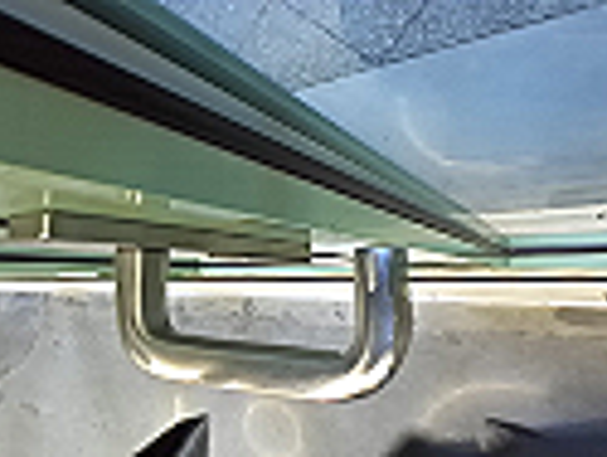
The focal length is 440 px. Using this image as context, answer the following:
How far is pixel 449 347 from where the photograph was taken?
1.13 metres

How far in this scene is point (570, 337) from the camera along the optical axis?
998 mm

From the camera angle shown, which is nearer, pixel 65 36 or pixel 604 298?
pixel 65 36

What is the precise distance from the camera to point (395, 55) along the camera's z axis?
113.8 cm

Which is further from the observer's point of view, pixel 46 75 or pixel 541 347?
pixel 541 347

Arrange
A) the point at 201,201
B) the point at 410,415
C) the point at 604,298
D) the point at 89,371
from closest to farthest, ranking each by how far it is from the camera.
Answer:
1. the point at 201,201
2. the point at 604,298
3. the point at 410,415
4. the point at 89,371

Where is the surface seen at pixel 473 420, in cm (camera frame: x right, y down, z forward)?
(41.3, 46.9, 108.4)

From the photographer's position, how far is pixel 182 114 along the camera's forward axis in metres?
0.11

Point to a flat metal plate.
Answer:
(177, 230)

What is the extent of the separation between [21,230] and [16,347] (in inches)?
96.73

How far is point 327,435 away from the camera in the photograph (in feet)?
4.21

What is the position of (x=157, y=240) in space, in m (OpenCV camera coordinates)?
(-0.073, 0.006, 0.219)

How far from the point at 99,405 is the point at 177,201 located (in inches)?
78.91

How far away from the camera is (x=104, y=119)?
0.316 feet

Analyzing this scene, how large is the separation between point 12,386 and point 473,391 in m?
2.20

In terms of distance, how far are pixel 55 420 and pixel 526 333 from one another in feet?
6.50

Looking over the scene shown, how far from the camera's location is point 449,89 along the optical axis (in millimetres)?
1051

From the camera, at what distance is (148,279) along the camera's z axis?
223mm
